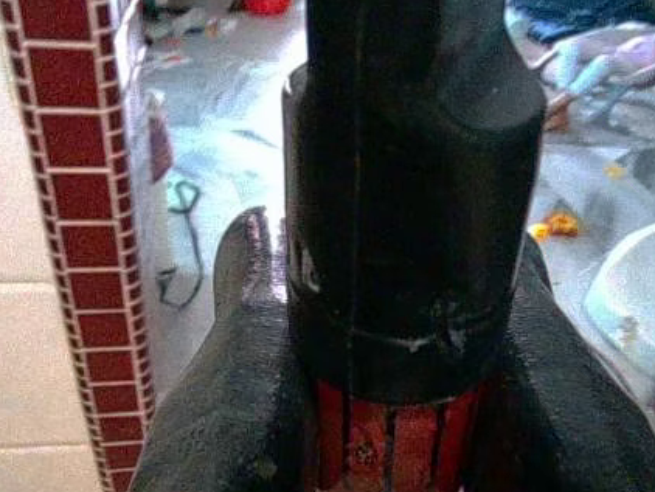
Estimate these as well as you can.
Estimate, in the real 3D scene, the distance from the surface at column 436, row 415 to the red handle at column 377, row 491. 1.5 cm.
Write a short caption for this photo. A gripper's dark fingers hold a black and red object above a cluttered, pale floor beside a tiled wall.
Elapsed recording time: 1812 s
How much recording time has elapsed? The elapsed recording time is 1812 seconds.
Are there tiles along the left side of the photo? Yes, there are.
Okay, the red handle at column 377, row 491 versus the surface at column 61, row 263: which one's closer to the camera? The red handle at column 377, row 491.
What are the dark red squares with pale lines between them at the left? They are wall tiles separated by pale grout lines.
